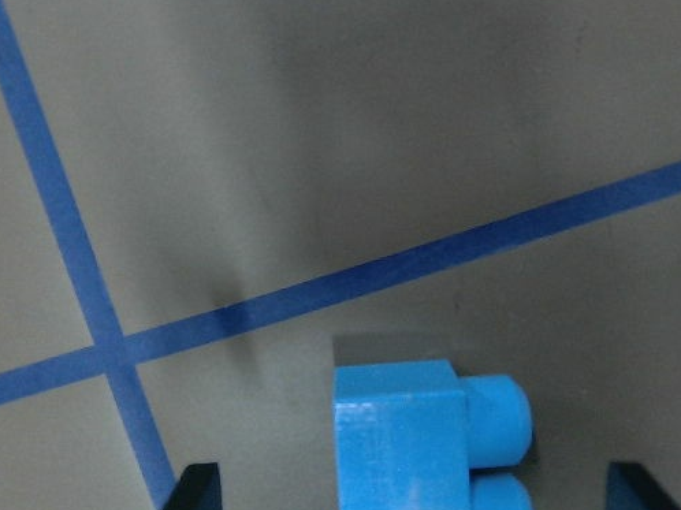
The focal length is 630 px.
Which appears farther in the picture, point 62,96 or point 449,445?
point 62,96

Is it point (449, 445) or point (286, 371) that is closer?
point (449, 445)

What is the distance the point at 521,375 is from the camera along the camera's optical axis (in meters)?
0.205

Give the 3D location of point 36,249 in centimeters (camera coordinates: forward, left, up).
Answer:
(20.3, 9.5, 0.2)

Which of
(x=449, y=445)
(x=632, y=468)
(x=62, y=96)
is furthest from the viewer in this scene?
(x=62, y=96)

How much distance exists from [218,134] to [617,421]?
0.522 feet

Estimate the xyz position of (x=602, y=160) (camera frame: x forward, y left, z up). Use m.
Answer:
(0.196, -0.082, 0.030)

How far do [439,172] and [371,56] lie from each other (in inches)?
1.63

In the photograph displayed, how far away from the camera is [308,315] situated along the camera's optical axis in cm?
20.4

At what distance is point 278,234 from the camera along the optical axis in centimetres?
20.1

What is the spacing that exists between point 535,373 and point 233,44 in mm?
141

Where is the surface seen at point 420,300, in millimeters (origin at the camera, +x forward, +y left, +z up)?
(203, -26, -14)

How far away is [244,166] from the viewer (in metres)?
0.199

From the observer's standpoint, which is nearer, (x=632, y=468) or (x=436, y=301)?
(x=632, y=468)

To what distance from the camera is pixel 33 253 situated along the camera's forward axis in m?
0.203

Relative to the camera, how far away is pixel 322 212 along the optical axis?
200mm

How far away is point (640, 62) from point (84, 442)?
214 millimetres

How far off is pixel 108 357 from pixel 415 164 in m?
0.115

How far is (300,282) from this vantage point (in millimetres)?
203

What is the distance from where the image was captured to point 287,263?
0.202 m

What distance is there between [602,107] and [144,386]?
0.170 meters

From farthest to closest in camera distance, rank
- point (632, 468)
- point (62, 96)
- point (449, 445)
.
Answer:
point (62, 96) > point (449, 445) > point (632, 468)

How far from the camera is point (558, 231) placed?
0.651 ft
